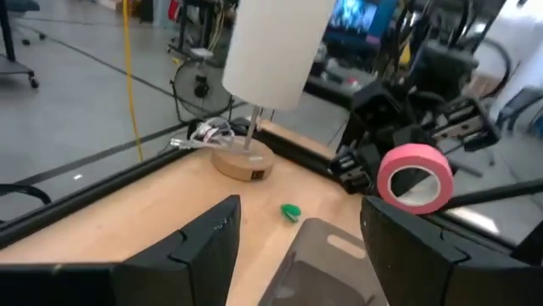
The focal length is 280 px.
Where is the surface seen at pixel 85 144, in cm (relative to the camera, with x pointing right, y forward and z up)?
(-133.8, 193.4, 7.8)

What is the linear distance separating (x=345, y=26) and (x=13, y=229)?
1135 millimetres

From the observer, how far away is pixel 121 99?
2.688 m

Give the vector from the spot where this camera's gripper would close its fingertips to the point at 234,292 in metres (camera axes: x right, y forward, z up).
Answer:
(-0.061, 0.248, -0.159)

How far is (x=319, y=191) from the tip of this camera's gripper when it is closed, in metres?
0.521

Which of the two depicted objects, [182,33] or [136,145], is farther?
[182,33]

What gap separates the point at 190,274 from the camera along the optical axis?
2.34 inches

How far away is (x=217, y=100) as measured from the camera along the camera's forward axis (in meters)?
2.708

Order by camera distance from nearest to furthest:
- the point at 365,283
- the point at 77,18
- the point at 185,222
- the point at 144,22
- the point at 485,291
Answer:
the point at 485,291 → the point at 365,283 → the point at 185,222 → the point at 77,18 → the point at 144,22

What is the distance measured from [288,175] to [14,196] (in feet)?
4.950

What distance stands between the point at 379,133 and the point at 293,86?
0.215 m

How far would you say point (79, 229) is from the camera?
373 mm

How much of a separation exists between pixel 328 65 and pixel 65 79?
2854 millimetres

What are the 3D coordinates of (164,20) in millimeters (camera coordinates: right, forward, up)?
(-1968, 4897, 2423)

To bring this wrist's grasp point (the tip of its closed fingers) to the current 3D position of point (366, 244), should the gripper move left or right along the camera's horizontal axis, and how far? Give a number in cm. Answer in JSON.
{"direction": "right", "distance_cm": 2.4}

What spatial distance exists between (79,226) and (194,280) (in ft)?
1.340

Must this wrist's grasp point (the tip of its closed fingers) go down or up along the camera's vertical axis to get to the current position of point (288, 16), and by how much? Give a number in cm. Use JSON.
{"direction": "up", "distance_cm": 23.9}

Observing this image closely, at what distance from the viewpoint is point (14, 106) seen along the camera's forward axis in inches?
82.54

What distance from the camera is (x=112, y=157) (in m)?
1.889

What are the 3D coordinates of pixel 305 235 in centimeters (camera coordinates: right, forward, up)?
(4.6, 40.5, -11.8)

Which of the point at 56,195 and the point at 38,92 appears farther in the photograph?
the point at 38,92

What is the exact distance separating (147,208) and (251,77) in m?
0.277

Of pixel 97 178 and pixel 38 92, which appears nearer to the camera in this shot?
pixel 97 178

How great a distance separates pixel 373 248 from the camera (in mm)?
94

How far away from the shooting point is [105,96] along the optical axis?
2650 millimetres

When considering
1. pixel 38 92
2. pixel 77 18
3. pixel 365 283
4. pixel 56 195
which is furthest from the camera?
pixel 77 18

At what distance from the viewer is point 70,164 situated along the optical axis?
1721 mm
